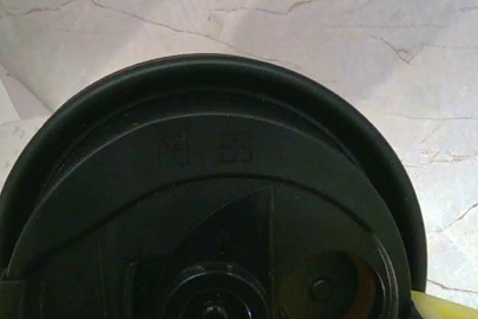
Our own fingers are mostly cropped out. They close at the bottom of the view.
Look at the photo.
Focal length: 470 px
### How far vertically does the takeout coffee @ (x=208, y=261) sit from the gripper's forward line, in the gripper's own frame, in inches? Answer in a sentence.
In the gripper's frame, the takeout coffee @ (x=208, y=261) sits relative to its pointing line, up or down, at 0.8 in up.

